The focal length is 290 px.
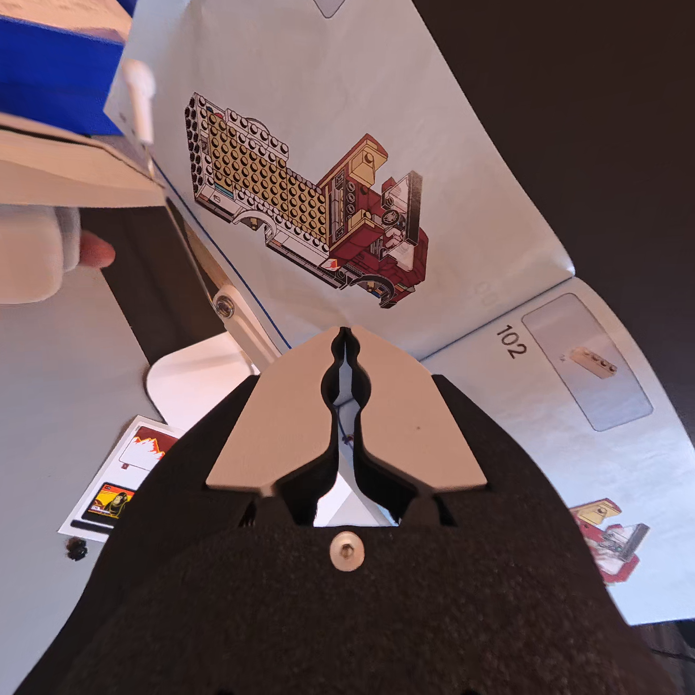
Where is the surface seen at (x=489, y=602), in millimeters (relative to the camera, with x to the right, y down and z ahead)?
(21, 38, 44)

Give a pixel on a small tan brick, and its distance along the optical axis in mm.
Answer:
(594, 363), 111 mm

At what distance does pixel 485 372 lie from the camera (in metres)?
0.13

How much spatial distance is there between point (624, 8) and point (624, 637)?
0.521 ft

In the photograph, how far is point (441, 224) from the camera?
11.2cm

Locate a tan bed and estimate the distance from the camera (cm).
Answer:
[300,199], 12.5 cm

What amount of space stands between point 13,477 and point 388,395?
0.26 meters

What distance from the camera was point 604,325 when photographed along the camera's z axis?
10.8cm

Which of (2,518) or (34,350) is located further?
(34,350)

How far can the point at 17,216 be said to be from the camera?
0.10 metres

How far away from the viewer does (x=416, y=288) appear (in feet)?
0.40

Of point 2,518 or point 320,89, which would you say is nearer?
point 320,89

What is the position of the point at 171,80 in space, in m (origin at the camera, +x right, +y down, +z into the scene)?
(-0.074, -0.112, 0.122)

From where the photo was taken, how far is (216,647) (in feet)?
0.13

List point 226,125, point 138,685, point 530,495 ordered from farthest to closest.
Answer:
point 226,125 > point 530,495 > point 138,685

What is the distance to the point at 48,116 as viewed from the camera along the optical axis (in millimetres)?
262

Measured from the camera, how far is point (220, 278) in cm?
15.4

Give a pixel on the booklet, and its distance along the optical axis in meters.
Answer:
(338, 113), 0.112 meters

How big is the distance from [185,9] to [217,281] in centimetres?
10.4

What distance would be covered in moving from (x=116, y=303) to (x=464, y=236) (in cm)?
29.4
